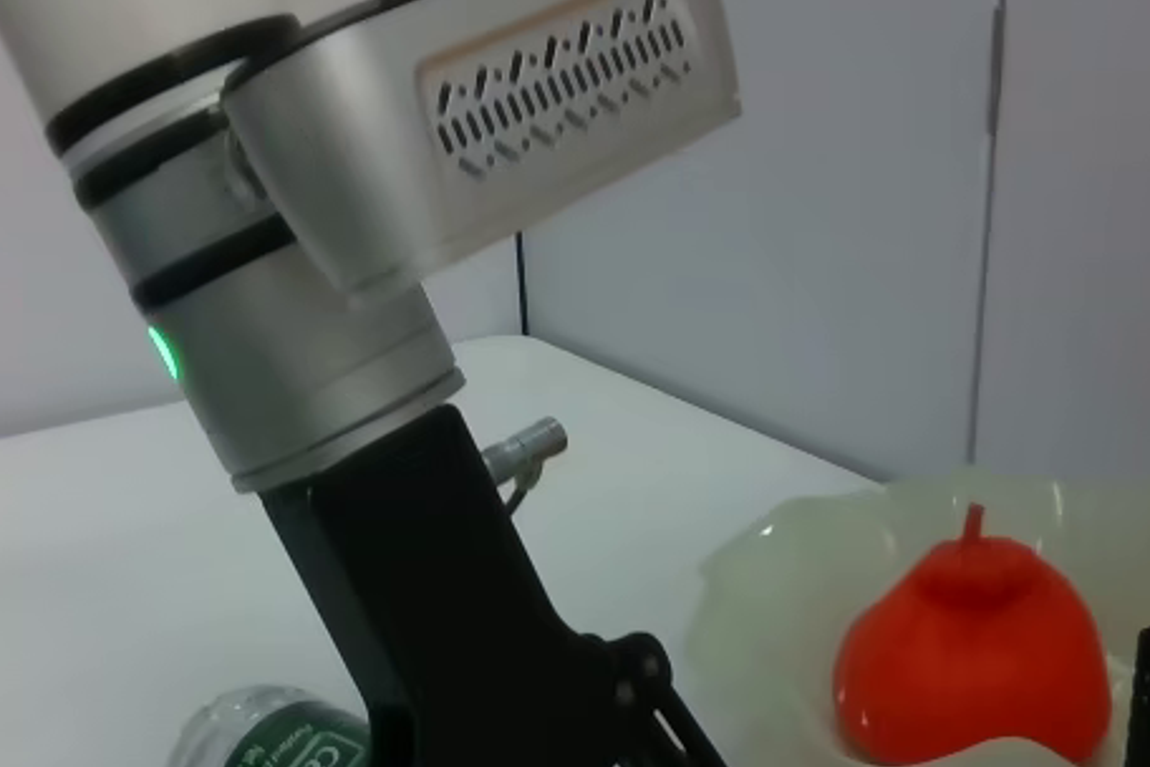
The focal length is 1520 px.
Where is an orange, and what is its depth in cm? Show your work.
Location: (969, 652)
Opposite edges: (846, 634), (1098, 637)
Size in the image = √((1098 - 846)² + (637 - 634)²) = 252 px
Actual size ≈ 7.8 cm
Distance = focal length · actual size / size in the image = 1520 · 7.8 / 252 = 47.0 cm
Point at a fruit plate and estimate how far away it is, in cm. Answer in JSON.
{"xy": [788, 584], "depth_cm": 54.5}
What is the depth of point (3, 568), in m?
0.701
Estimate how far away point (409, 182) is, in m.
0.257
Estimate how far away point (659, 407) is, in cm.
85.6
